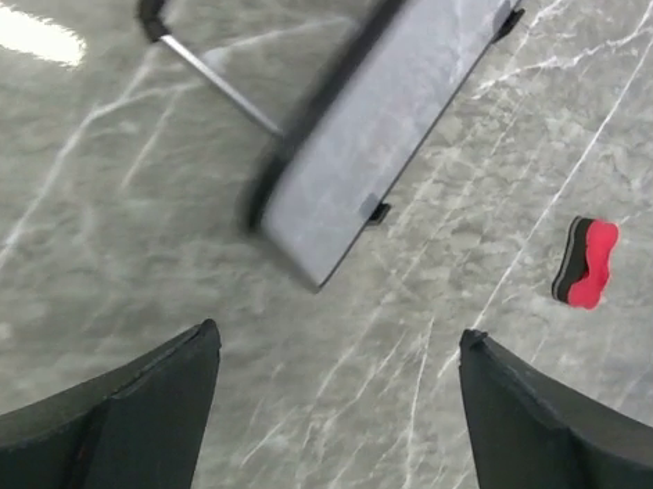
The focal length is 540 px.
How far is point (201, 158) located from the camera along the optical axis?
30.0cm

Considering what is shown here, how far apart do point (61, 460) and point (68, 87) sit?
0.780ft

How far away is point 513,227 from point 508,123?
0.252 ft

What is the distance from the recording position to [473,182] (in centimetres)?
38.0

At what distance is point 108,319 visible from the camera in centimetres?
29.4

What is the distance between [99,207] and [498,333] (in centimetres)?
29.7

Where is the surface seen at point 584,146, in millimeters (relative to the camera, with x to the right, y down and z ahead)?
(204, -78, 420)

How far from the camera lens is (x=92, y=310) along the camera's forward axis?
0.952 feet

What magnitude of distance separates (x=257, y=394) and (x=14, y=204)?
170mm

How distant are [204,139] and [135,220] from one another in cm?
5.7

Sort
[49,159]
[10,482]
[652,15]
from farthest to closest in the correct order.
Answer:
[652,15], [49,159], [10,482]

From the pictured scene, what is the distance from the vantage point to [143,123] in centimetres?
28.5

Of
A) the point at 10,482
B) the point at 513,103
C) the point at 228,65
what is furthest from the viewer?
the point at 513,103

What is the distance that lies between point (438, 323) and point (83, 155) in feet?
0.83

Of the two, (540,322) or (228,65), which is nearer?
(228,65)

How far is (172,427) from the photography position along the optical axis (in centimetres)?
11.3

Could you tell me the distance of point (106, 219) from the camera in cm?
28.5

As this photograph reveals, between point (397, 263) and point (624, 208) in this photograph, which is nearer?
point (397, 263)

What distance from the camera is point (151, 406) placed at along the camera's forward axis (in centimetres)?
10.3

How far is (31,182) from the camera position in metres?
0.27

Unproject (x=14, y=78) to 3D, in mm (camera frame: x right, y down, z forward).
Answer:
(-142, -76, 259)

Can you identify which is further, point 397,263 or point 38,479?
point 397,263

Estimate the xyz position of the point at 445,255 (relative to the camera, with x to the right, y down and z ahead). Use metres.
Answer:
(0.085, 0.008, 0.381)
